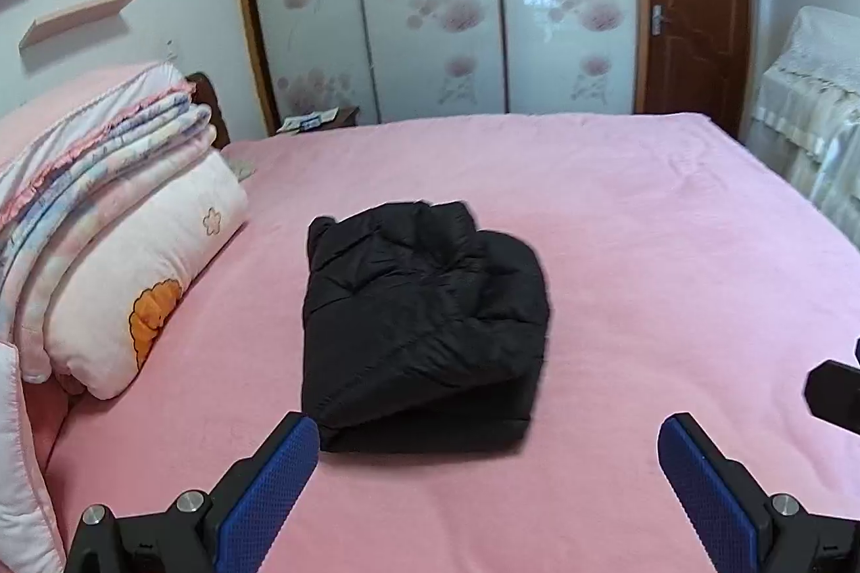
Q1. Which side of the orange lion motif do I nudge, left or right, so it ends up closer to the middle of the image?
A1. left

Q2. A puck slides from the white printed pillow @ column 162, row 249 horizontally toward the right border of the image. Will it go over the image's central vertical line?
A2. yes

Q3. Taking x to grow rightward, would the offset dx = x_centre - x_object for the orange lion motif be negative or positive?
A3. positive

